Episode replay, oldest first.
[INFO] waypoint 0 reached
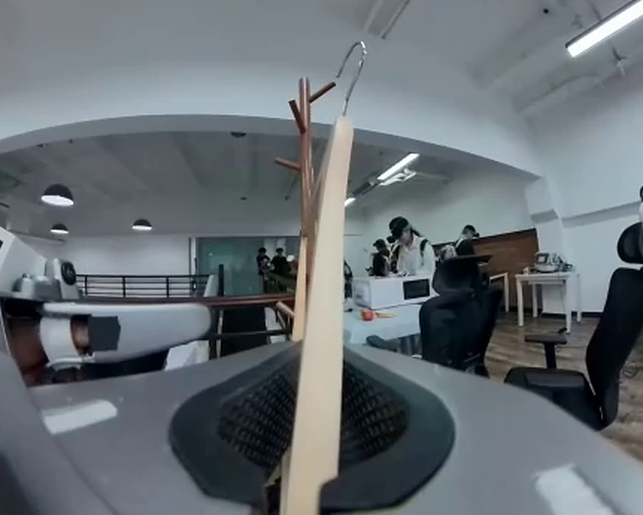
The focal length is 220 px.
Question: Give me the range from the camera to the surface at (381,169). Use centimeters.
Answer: 497 centimeters

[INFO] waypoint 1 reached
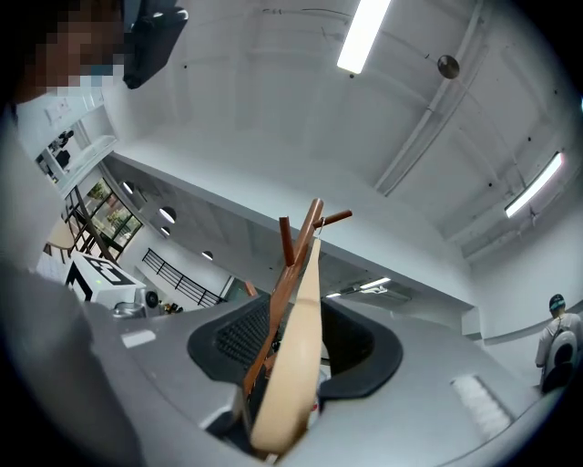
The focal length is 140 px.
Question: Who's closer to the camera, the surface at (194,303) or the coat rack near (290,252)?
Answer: The coat rack near (290,252)

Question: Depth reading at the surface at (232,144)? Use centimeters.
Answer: 183 centimeters

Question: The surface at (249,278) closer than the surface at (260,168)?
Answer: Nope

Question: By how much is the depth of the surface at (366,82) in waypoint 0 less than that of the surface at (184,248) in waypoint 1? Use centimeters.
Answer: 469 centimeters

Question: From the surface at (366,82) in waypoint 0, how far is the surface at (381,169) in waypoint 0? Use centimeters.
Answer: 364 centimeters

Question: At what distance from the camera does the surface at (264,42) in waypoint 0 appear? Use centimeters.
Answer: 131 centimeters

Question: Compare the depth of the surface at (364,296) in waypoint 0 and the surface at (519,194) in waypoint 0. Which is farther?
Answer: The surface at (519,194) in waypoint 0

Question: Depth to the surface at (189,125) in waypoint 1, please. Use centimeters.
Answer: 205 centimeters

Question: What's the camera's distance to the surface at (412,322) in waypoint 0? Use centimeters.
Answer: 143 centimeters

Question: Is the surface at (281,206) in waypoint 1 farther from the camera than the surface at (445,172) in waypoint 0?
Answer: Nope

